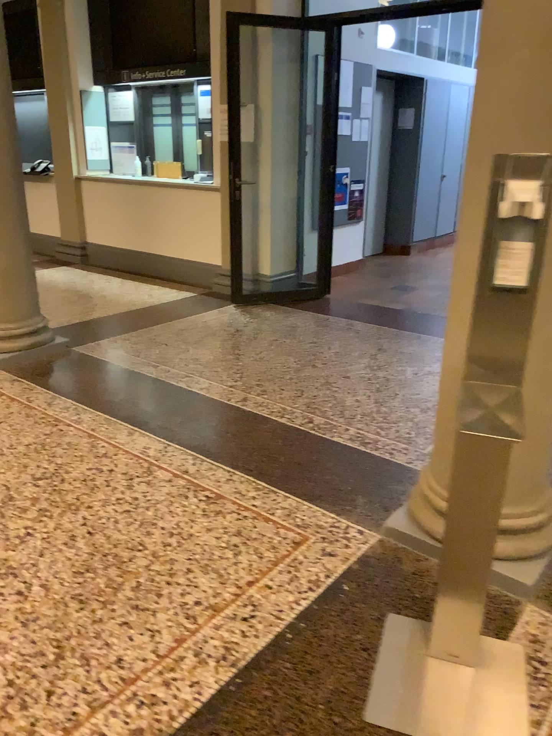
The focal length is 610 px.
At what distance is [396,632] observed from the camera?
1.77 metres

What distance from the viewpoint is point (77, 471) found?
2646 mm

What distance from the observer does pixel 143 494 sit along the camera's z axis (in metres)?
2.49

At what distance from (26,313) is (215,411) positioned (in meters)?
1.65

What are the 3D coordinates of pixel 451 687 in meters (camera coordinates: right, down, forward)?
(0.47, 0.87, 1.62)

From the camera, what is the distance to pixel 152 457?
9.12 feet

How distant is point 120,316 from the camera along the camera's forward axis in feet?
16.2

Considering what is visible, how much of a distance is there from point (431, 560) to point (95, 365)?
2.54m

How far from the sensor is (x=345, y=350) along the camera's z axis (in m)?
4.23

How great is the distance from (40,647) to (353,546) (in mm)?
1059

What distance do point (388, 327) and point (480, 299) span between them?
3.43 meters

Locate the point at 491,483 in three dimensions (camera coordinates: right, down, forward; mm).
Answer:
(511, 290, 1439)

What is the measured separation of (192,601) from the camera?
1914 mm

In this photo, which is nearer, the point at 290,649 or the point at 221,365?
the point at 290,649

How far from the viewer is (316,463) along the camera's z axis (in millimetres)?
2756

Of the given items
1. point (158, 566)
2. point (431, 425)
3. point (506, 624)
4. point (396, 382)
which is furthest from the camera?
point (396, 382)

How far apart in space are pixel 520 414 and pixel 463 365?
0.19m

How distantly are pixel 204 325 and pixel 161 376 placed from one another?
1137 mm

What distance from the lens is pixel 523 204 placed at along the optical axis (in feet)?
3.92

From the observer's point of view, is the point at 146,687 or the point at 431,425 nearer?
the point at 146,687

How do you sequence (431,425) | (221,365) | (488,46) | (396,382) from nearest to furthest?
1. (488,46)
2. (431,425)
3. (396,382)
4. (221,365)

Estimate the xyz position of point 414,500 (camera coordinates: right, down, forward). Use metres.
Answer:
(0.50, 0.51, 2.20)

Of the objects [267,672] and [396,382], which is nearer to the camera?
[267,672]
